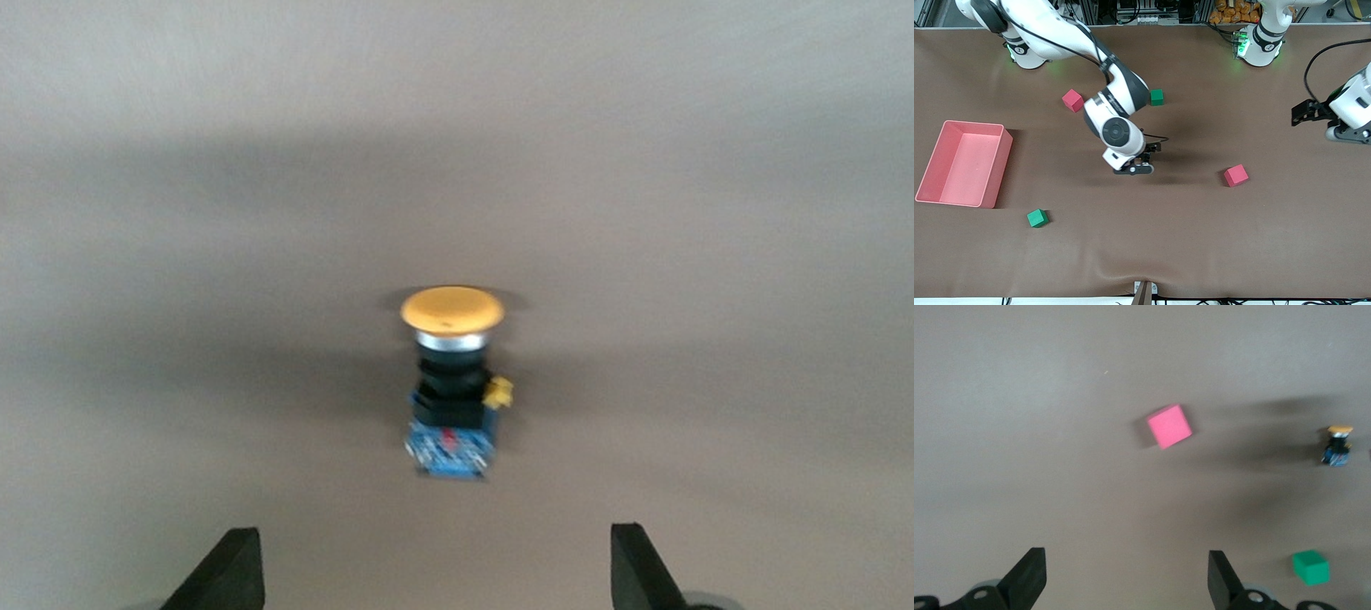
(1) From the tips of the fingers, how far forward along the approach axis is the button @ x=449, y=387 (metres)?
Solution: Approximately 0.093 m
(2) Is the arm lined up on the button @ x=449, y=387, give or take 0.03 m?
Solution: Yes
